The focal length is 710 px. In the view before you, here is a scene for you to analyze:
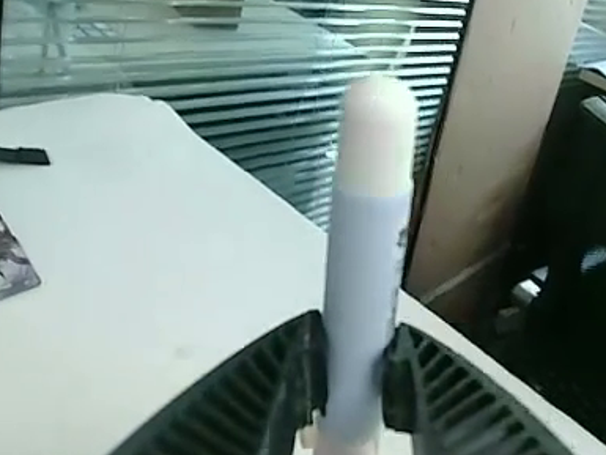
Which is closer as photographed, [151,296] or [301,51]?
[151,296]

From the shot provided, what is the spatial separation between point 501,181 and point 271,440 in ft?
4.253

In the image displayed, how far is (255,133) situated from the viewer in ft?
3.376

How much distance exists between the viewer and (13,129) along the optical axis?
704mm

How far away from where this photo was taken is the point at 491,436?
0.317ft

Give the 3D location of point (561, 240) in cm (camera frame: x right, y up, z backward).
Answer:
(26.3, -1.3, -70.2)

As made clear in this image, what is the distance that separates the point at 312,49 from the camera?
1026 mm

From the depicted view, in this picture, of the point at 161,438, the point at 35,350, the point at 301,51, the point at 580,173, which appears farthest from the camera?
the point at 301,51

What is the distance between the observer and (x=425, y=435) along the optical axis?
9.9 centimetres

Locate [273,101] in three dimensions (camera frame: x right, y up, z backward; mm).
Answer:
(-42, 180, -1023)

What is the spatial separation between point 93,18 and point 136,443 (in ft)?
2.546

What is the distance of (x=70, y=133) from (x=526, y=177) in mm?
948

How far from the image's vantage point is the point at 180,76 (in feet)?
2.976

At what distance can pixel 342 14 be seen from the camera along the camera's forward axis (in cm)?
102.8

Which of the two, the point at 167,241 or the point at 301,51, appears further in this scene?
the point at 301,51

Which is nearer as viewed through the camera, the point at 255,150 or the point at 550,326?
the point at 550,326

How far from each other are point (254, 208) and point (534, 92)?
30.62 inches

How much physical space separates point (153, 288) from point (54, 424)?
13.9cm

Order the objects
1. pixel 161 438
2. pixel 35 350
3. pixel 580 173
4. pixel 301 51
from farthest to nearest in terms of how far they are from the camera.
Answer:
pixel 301 51
pixel 580 173
pixel 35 350
pixel 161 438

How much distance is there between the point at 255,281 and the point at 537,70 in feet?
2.817

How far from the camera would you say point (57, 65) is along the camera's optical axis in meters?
0.802

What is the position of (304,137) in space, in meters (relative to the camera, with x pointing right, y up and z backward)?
(0.003, 0.138, -1.095)

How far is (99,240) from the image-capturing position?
0.589m
